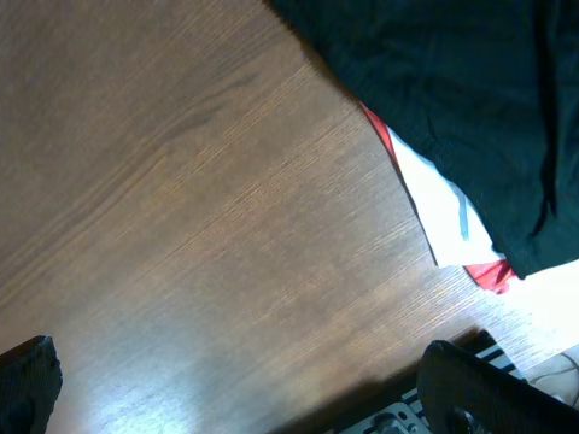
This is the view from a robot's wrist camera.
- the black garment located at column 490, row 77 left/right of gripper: right
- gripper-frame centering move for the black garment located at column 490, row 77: 18.6 centimetres to the right, then 4.5 centimetres up
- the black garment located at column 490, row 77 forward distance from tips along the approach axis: 23.5 centimetres
